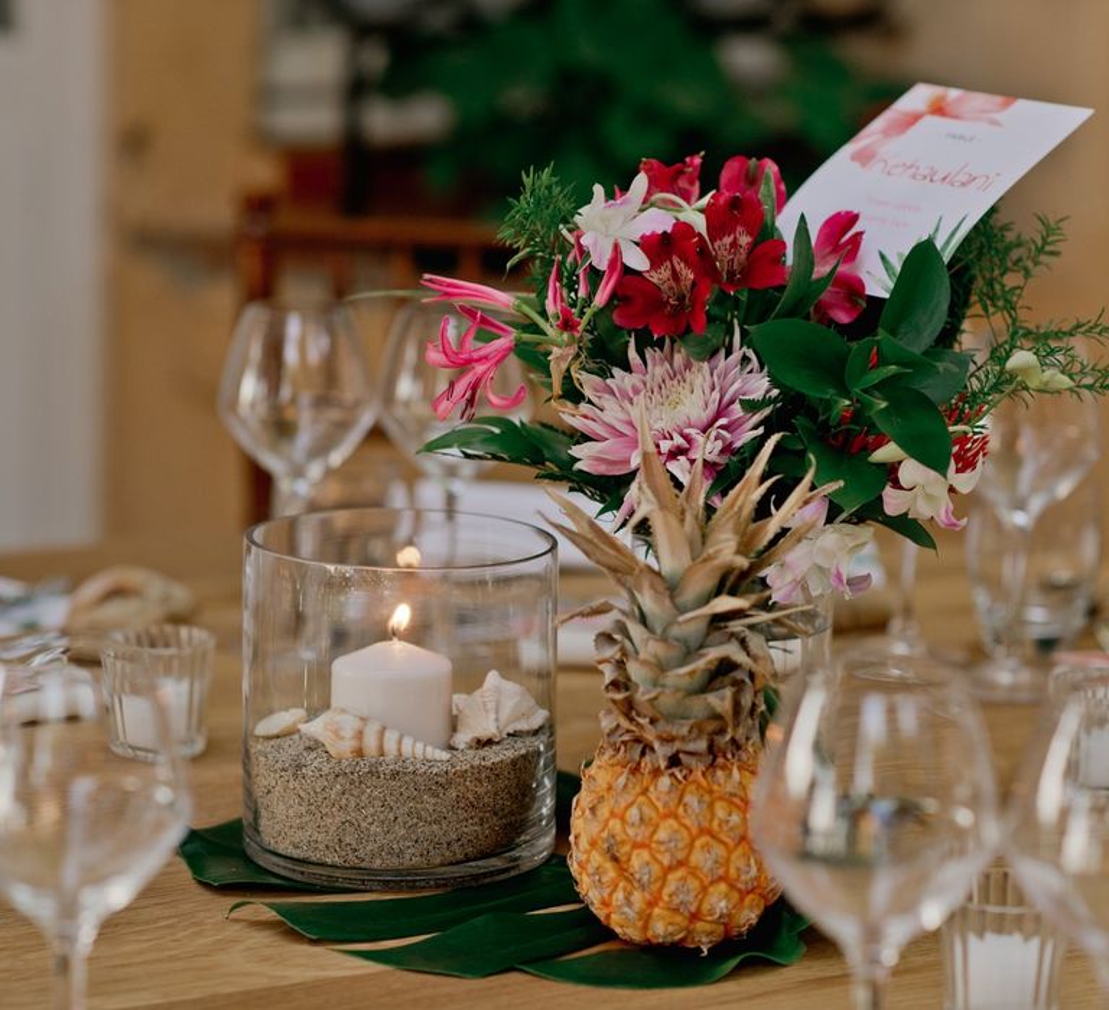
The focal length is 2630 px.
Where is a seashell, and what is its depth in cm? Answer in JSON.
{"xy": [366, 738], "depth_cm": 110.1}
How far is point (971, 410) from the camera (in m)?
1.094
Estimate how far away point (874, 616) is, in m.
1.594
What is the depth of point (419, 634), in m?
1.136
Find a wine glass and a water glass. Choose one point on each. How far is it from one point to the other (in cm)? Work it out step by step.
Wine glass: at (875, 804), depth ≈ 90.5 cm
Water glass: at (1041, 574), depth ≈ 159.0 cm
Gap in the image plane ≈ 19.4 cm
Depth gap = 159.0 - 90.5 = 68.5 cm
Total distance = √(gap in the image plane² + depth gap²) = √(19.4² + 68.5²) = 71.2 cm
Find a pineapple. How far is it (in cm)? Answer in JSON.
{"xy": [682, 710], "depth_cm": 103.4}
